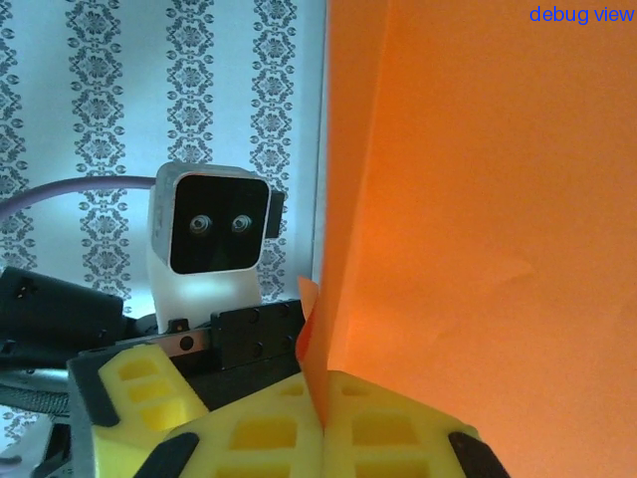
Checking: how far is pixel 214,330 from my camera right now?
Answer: About 0.172 m
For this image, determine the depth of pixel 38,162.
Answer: About 0.587 m
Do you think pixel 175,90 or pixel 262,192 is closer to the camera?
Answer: Pixel 262,192
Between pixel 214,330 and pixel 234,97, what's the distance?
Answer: About 0.556 m
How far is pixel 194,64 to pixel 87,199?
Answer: About 0.269 m
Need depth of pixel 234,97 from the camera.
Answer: About 0.644 m
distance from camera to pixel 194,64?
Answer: About 0.617 m
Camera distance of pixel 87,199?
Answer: About 0.604 m
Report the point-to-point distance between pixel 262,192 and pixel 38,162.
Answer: About 0.584 m
